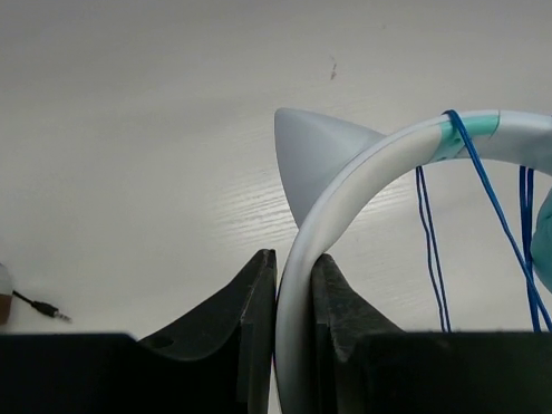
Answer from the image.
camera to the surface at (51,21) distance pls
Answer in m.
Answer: Around 0.423 meters
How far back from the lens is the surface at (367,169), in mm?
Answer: Around 141 millimeters
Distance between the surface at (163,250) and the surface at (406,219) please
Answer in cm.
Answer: Around 22.1 centimeters
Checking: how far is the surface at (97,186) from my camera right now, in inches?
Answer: Around 15.4 inches
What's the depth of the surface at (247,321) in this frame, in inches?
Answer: Around 3.4 inches
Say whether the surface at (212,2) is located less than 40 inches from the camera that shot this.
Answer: Yes
